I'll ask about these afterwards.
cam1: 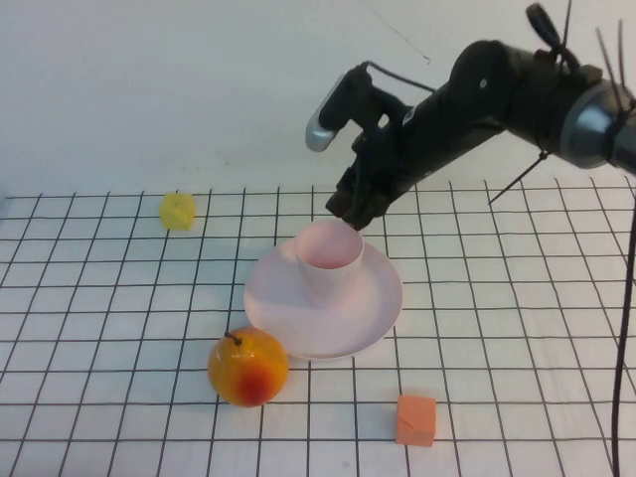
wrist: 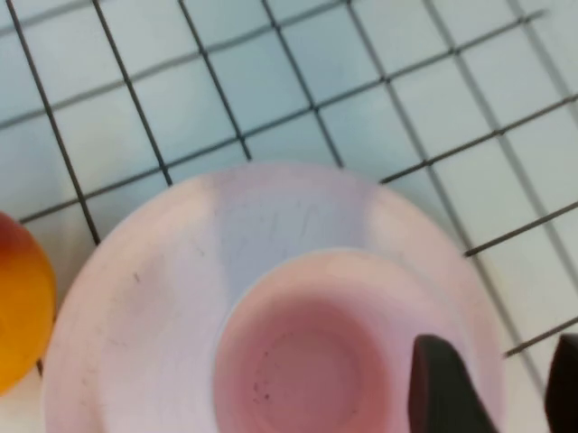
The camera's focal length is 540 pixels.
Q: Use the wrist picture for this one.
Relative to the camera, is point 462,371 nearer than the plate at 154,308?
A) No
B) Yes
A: B)
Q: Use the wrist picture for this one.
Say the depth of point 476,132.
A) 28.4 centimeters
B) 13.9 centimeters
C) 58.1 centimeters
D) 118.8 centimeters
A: A)
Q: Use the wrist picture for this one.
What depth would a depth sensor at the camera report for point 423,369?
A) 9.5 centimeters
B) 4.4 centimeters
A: A)
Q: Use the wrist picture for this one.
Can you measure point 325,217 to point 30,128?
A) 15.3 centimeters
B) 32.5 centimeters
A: A)
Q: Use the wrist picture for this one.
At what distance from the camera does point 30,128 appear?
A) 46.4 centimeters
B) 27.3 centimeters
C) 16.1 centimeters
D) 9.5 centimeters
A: B)
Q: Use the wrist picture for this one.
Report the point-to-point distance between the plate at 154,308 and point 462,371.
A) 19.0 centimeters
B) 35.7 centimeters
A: A)
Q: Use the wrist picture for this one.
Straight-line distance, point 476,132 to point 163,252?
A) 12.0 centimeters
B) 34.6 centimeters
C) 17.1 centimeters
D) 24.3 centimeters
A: C)
